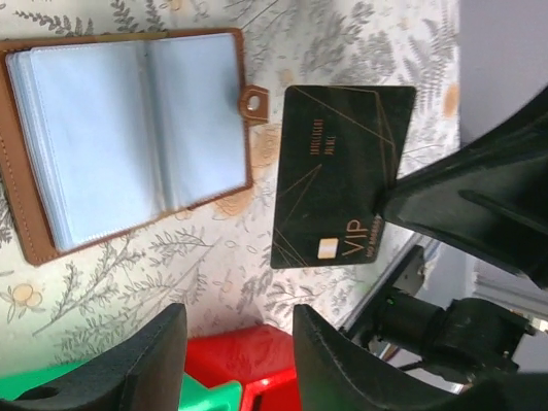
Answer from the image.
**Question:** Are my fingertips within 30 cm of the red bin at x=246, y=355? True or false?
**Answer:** true

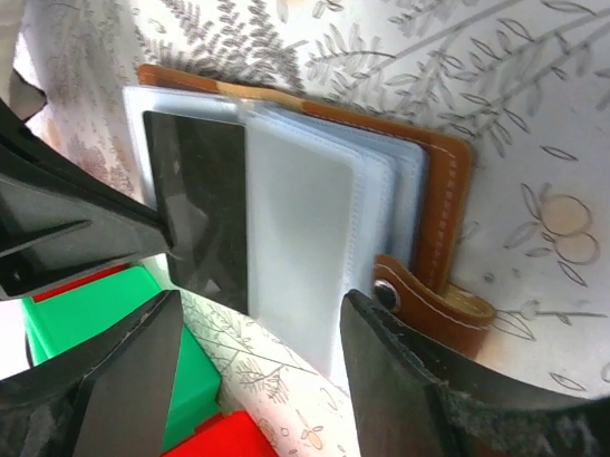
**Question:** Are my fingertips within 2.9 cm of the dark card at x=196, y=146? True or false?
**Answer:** false

